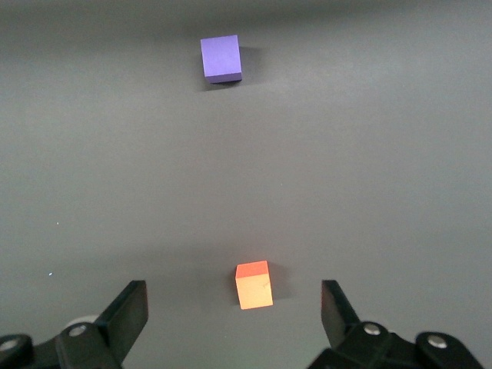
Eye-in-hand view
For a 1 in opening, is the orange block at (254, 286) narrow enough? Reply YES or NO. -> NO
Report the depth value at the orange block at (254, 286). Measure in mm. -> 548 mm
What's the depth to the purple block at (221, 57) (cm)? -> 49.2 cm
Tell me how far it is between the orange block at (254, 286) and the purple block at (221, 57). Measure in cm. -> 40.6 cm
